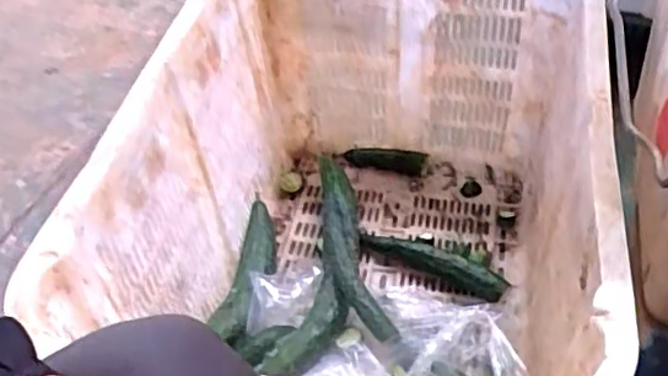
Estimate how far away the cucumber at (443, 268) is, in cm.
98.1
